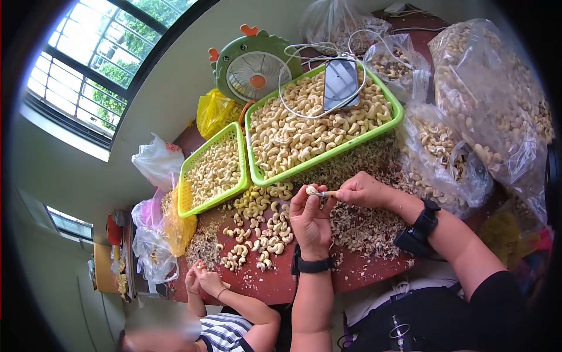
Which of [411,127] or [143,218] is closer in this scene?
[411,127]

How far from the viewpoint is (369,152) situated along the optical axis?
33.1 centimetres

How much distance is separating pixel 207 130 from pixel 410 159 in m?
0.641

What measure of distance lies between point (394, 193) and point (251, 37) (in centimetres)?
46.9

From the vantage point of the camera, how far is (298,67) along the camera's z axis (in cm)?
40.7

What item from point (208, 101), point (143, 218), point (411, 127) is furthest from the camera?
point (143, 218)

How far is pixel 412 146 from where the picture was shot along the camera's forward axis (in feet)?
0.861

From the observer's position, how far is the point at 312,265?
0.294 m

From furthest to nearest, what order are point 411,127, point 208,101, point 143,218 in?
point 143,218 > point 208,101 > point 411,127

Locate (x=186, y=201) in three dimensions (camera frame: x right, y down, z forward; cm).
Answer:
(-36.2, 6.2, 58.1)

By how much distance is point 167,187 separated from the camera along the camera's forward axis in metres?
0.729

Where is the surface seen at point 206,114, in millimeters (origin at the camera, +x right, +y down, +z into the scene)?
(-297, -261, 589)

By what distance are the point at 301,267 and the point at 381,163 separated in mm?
254

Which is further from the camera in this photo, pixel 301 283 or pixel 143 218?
pixel 143 218

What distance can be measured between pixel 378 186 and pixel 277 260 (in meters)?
0.282

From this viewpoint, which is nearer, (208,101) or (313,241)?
(313,241)

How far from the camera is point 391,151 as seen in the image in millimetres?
306

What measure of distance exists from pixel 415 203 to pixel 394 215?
6.3cm

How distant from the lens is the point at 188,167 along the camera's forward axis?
630mm

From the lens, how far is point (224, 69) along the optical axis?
1.333 ft

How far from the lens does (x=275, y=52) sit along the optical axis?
13.82 inches

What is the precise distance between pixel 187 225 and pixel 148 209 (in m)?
0.373

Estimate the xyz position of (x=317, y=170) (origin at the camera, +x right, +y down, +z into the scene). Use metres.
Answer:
(0.073, -0.033, 0.415)
